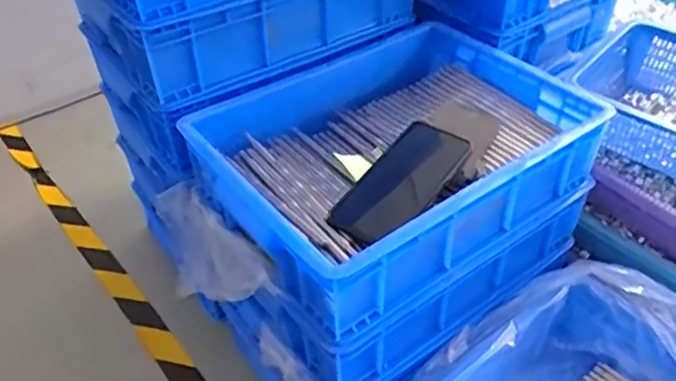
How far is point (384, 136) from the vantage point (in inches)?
28.99

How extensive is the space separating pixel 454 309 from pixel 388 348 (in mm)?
100

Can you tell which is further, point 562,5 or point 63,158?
point 63,158

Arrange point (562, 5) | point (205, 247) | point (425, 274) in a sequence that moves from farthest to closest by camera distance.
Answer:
point (562, 5)
point (205, 247)
point (425, 274)

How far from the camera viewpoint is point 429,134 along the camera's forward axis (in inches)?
25.33

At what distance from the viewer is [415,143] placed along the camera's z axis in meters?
0.639

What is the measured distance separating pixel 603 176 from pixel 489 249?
27.2 cm

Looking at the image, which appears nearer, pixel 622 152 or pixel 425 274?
pixel 425 274

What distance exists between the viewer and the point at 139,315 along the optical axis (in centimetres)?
102.8

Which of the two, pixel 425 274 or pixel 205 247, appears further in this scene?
pixel 205 247

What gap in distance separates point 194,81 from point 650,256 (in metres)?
0.653

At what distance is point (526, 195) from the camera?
0.662m

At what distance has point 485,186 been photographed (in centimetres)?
58.8

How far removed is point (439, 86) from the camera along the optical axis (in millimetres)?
777

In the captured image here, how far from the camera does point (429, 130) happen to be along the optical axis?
645 mm

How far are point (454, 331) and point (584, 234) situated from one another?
28.3 centimetres

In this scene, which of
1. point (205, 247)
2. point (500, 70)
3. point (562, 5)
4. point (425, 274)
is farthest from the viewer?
point (562, 5)

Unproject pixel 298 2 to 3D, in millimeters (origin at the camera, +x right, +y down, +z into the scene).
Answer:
(-50, -234, 742)

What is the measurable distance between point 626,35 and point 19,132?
4.420ft

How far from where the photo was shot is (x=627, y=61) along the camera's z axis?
0.891 meters

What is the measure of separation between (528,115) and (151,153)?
53.1 centimetres

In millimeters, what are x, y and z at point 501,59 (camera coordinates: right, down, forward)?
(213, -170, 779)

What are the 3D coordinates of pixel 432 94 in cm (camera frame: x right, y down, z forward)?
(12.2, -12.5, 77.5)
